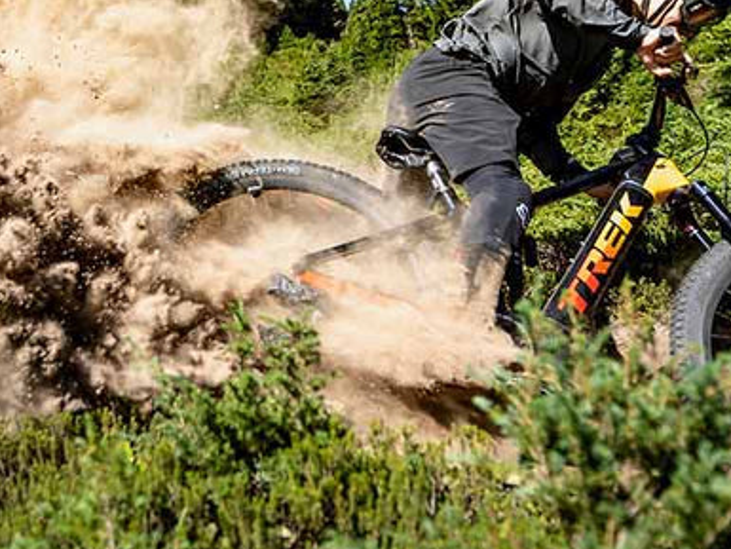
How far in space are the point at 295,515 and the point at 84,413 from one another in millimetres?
1495

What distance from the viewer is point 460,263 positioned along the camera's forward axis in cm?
416

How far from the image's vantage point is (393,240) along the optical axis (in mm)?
4396

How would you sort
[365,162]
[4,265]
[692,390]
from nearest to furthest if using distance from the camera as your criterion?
1. [692,390]
2. [4,265]
3. [365,162]

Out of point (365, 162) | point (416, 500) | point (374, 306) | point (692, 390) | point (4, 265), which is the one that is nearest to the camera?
point (692, 390)

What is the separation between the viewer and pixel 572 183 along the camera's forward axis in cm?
435

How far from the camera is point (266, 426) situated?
3.14 metres

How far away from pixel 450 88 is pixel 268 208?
1378 millimetres

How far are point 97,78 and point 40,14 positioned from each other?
538 millimetres

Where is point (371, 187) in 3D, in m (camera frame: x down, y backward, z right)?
(-0.50, -4.63, -0.01)

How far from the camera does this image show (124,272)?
4.13 metres

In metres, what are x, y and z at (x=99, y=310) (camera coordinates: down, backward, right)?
(0.19, -4.04, -1.37)

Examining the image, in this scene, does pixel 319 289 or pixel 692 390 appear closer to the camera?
pixel 692 390

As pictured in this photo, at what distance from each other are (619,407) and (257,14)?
12.1ft

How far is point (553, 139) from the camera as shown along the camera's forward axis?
4967 millimetres

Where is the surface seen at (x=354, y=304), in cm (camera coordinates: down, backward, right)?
(13, -440, -10)

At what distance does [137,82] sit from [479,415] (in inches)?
102

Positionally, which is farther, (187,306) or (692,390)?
(187,306)

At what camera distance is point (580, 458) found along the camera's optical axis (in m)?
2.56

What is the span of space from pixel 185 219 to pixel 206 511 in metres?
2.08

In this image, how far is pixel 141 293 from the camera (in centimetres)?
415

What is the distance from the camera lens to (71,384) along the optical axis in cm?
398

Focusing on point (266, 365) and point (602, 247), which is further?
point (602, 247)
